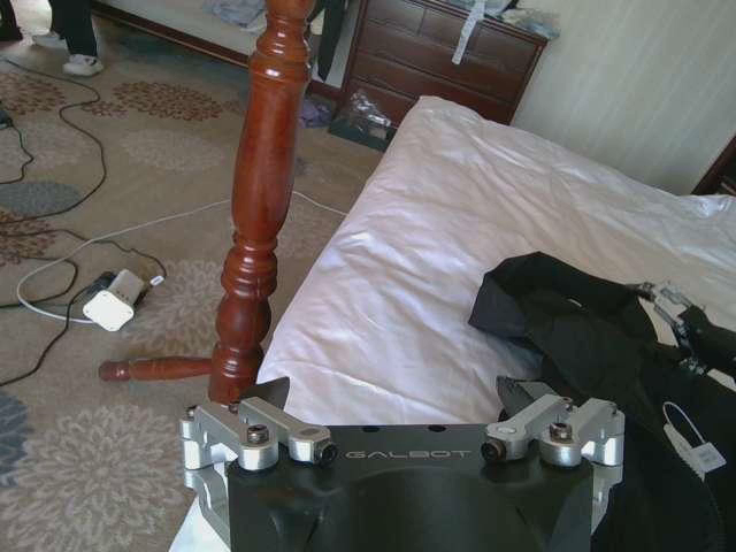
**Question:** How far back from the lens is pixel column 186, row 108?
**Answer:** About 262.1 cm.

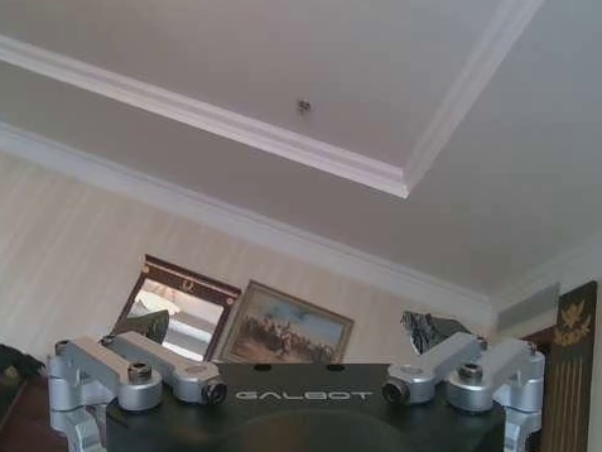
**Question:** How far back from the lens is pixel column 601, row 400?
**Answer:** About 235.5 cm.

